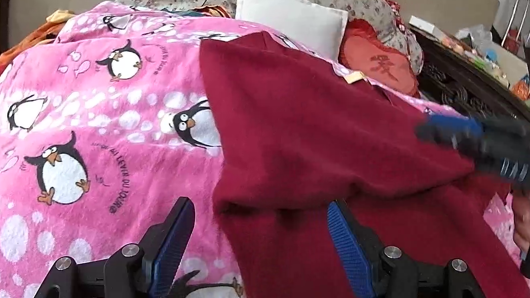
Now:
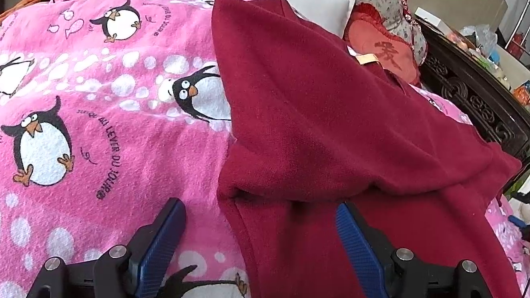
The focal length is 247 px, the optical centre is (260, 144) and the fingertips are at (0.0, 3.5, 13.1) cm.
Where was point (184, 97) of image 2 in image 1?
[183, 129]
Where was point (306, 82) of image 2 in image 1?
[287, 104]
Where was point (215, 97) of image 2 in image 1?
[211, 127]
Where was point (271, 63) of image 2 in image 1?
[254, 91]
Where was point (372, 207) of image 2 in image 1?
[363, 210]
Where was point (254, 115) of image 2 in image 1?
[240, 136]
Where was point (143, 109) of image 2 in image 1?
[148, 140]
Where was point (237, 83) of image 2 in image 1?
[224, 111]
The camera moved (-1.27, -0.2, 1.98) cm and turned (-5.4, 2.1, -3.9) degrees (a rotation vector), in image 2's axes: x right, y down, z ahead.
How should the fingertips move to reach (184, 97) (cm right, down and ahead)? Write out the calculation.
Same point in image 1: (183, 129)
Lens distortion: too large to triangulate
Depth: about 15.9 cm
Right of the camera: about -5.2 cm
Down from the camera: about -3.2 cm
From the fingertips = (right, down, depth) - fingertips = (-5.2, -3.2, 15.9) - (0.0, 3.5, 13.1) = (-5.2, -6.7, 2.8) cm
Is that point where the fingertips would close? no
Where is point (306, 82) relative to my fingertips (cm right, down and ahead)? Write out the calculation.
Same point in image 1: (287, 104)
Lens distortion: small
Corrected for the turn = (287, 104) rotated by (5.4, -2.1, 3.9) degrees = (282, 82)
Shift in x = 282 - 306 = -24 px
Pixels from centre = 282 - 260 = 22 px
Depth = (focal length * move right - pixels from centre * move ahead) / shift = (247 * (-1.27) - 22 * 1.98) / (-24) = (-313.69 - 43.56) / (-24) = -357.25 / (-24) = 14.9 cm
Right of the camera: about 2.8 cm
Down from the camera: about -3.9 cm
From the fingertips = (right, down, depth) - fingertips = (2.8, -3.9, 14.9) - (0.0, 3.5, 13.1) = (2.8, -7.4, 1.8) cm
Is that point where the fingertips would close? no
